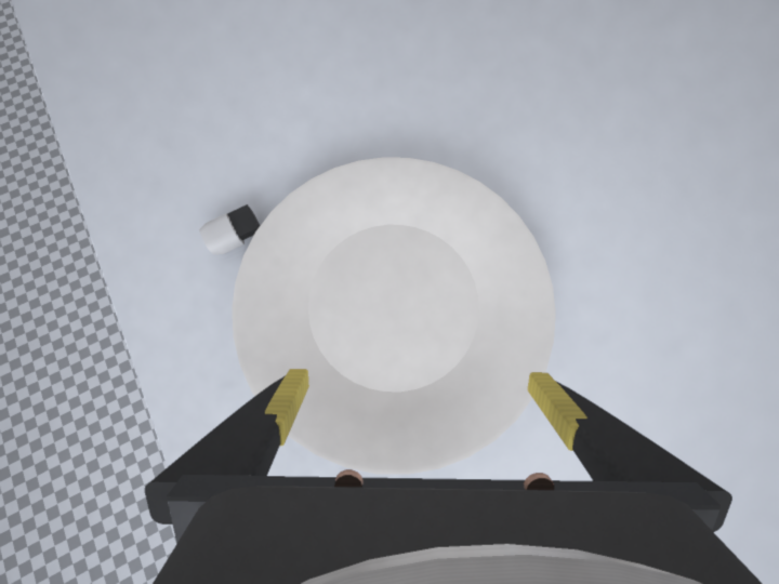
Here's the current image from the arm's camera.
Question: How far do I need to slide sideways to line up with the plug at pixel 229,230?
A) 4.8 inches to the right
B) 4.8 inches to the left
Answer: B

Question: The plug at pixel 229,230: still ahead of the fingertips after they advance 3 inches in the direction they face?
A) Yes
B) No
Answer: A

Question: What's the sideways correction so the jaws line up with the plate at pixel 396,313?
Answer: 0.2 inches to the left

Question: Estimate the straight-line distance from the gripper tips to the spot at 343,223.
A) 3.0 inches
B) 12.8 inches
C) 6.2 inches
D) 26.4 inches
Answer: C

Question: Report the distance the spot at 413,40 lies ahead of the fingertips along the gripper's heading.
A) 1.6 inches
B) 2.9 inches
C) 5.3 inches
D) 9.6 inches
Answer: D

